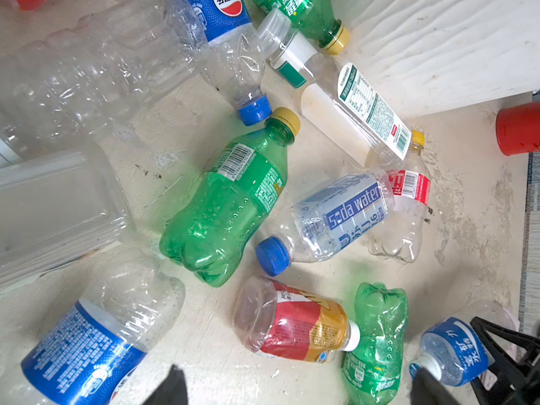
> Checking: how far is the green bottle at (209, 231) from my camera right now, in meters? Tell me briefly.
I'd estimate 0.229 meters.
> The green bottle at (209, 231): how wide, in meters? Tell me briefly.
Looks like 0.057 meters.
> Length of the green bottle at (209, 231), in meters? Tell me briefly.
Around 0.157 meters, longest side.
